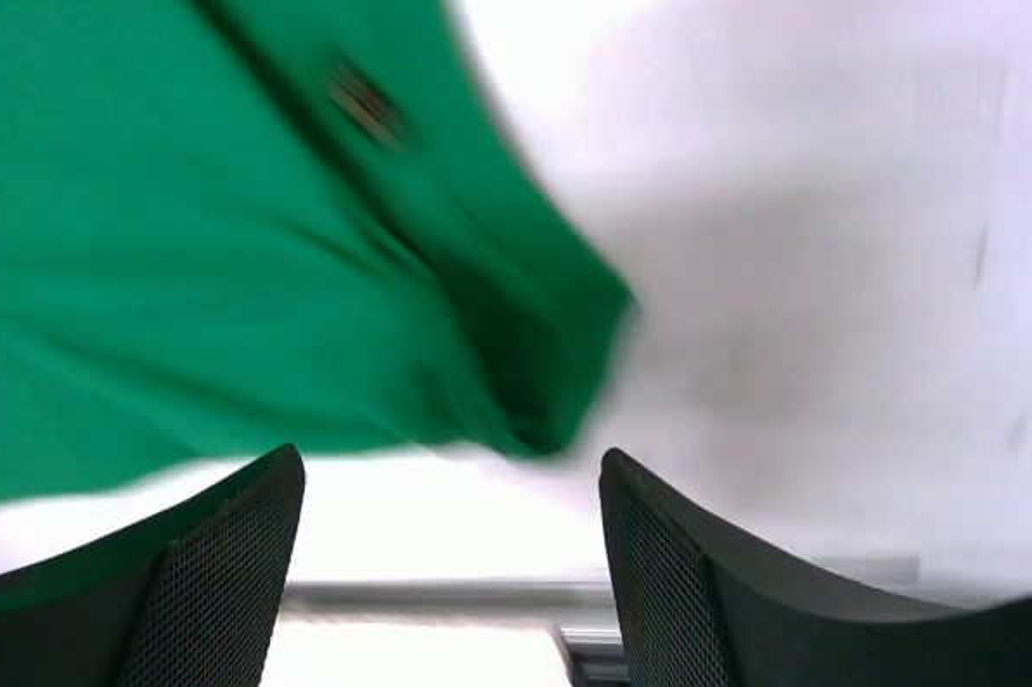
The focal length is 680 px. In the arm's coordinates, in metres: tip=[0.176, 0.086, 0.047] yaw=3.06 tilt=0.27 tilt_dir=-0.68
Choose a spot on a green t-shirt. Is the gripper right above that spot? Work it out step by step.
Green t-shirt: pixel (232, 222)
Going straight down, the gripper lands at: (489, 349)
Error right in the picture ~ -0.063 m
Error up in the picture ~ 0.031 m
Picture right, in the arm's axes = (cos(yaw), sin(yaw)) = (cos(3.06), sin(3.06)) = (-0.997, 0.082)
Picture up, in the arm's axes = (-sin(yaw), cos(yaw)) = (-0.082, -0.997)
Move = error right * picture right + error up * picture up = -0.063 * (-0.997, 0.082) + 0.031 * (-0.082, -0.997) = (0.060, -0.036) m
Goal = tip + move = (0.176, 0.086) + (0.060, -0.036) = (0.236, 0.050) m
Distance to move = sqrt(0.060**2 + (-0.036)**2) = 0.070 m
Lined up (within 0.02 m)? 0.070 >= 0.02, so no
